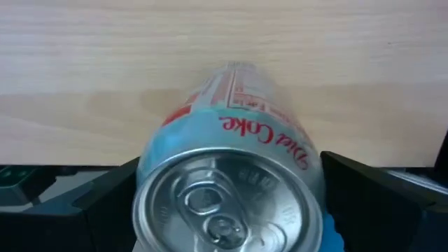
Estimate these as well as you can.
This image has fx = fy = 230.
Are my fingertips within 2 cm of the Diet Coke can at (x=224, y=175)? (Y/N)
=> N.
